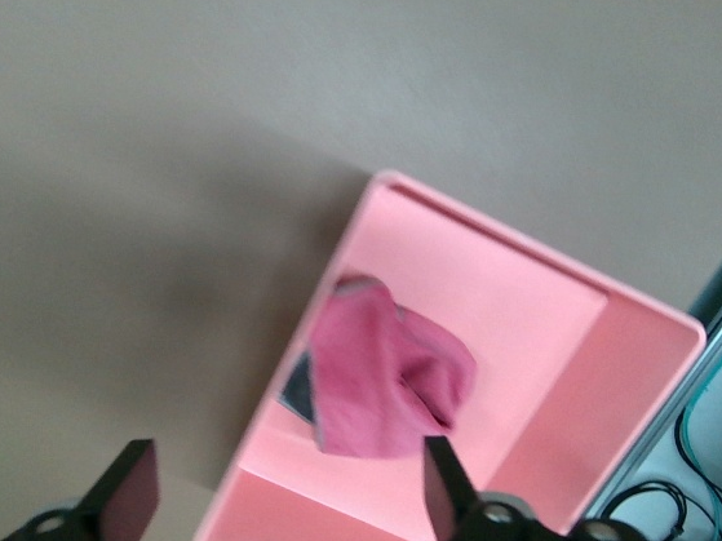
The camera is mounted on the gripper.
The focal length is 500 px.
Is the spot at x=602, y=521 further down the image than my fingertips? Yep
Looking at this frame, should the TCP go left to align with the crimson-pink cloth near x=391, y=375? Nope
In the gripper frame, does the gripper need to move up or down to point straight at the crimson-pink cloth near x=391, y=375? Down
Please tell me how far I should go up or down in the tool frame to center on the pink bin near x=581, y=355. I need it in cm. Down 4.5 centimetres
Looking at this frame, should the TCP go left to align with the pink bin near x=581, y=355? Nope
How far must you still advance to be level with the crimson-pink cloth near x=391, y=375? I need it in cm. Roughly 21.3 centimetres
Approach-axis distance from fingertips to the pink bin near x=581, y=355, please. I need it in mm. Roughly 252 millimetres
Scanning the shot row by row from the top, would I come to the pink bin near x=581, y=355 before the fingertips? Yep
